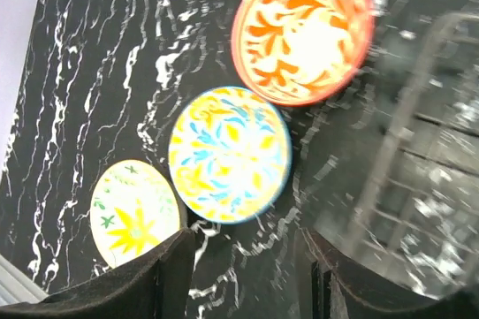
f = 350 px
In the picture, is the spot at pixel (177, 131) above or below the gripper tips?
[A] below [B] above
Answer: B
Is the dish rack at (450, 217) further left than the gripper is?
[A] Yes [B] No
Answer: B
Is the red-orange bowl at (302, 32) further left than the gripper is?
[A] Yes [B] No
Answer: B
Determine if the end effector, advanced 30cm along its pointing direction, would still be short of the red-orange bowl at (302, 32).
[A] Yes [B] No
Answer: B
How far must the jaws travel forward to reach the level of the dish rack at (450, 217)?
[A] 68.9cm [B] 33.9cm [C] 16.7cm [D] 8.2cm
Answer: D
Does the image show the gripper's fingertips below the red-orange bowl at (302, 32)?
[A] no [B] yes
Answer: B
